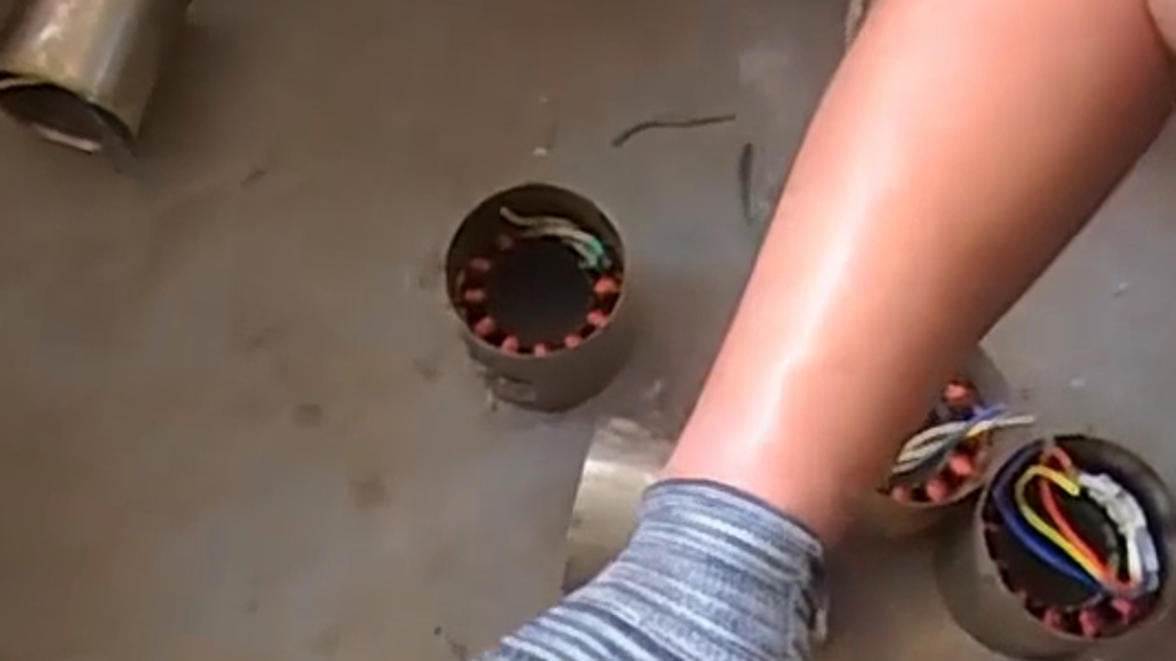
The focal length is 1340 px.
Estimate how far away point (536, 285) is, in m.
0.676
